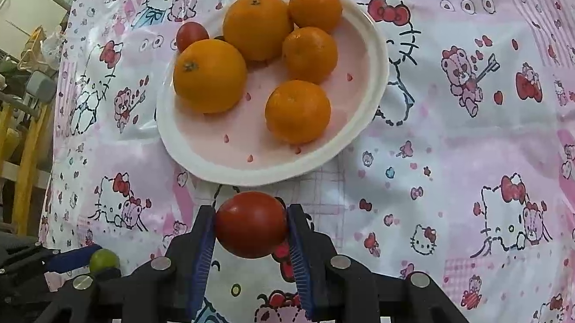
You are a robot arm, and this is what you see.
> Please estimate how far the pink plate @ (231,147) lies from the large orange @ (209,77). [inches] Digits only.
2.3
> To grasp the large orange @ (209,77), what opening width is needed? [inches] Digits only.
2.3
